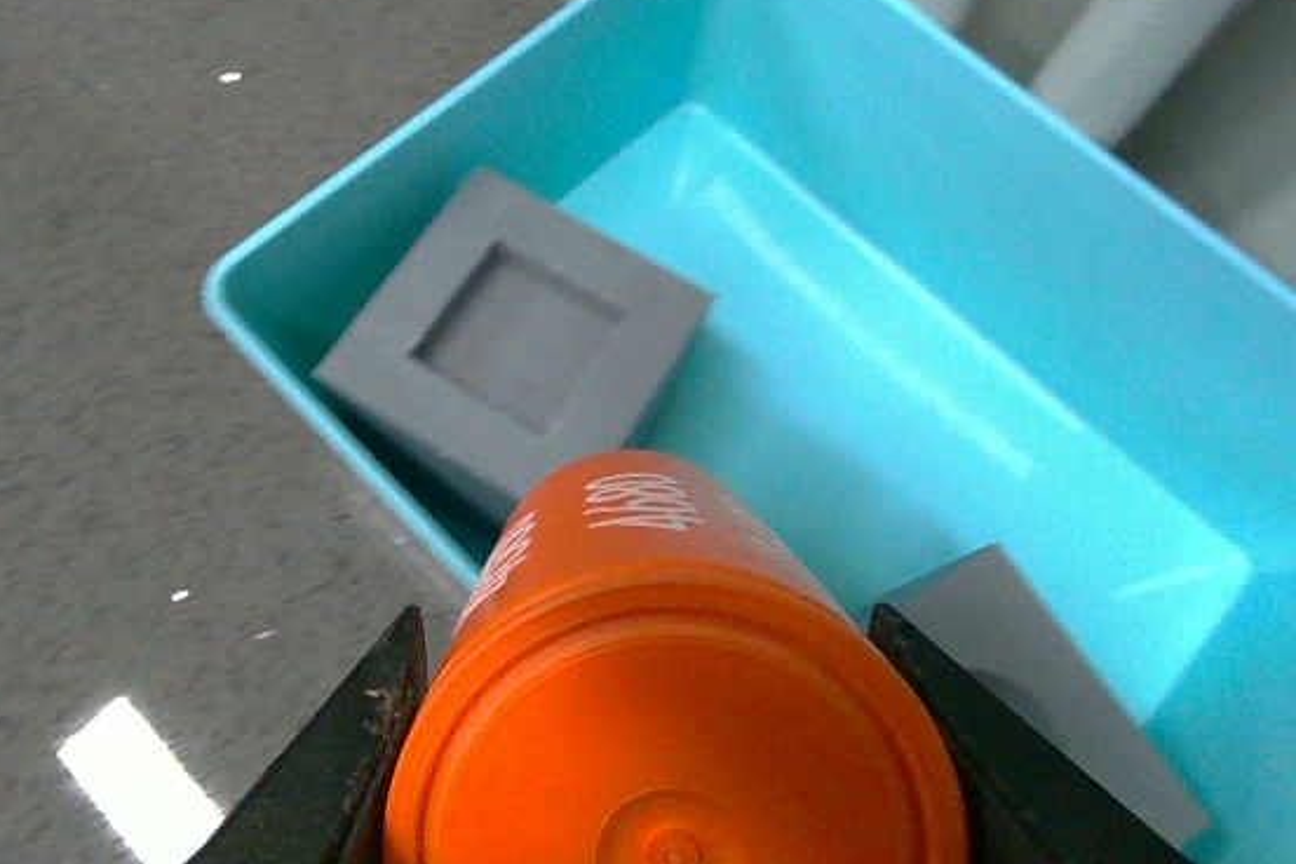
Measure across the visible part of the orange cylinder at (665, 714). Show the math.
Real size ≈ 4.0 cm
Endpoints: (419, 714), (926, 714)
Apparent size = 926 - 419 = 507 px
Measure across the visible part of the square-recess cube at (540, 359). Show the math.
Real size ≈ 9.0 cm
Endpoints: (407, 255), (634, 433)
Apparent size = √((634 - 407)² + (433 - 255)²) = 288 px
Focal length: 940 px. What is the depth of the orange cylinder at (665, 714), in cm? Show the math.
Depth = focal length · real size / apparent size = 940 · 4.0 / 507 = 7.4 cm
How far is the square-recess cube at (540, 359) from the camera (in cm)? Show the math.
Depth = focal length · real size / apparent size = 940 · 9.0 / 288 = 29.4 cm
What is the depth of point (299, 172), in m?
0.40
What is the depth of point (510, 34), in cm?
42.2
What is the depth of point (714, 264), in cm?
38.5
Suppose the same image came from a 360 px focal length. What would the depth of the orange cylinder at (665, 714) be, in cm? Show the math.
Depth = focal length · real size / apparent size = 360 · 4.0 / 507 = 2.8 cm
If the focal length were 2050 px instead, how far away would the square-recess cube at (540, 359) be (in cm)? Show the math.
Depth = focal length · real size / apparent size = 2050 · 9.0 / 288 = 64.1 cm
